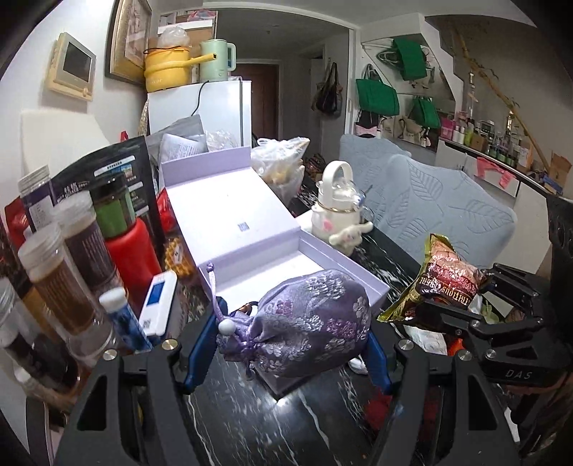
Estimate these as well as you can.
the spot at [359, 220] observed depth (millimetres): 406
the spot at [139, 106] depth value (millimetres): 781
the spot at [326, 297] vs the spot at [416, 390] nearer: spot at [416, 390]
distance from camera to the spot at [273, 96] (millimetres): 3279
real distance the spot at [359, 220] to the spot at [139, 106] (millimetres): 1169
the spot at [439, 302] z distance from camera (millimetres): 124
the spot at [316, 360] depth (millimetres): 77
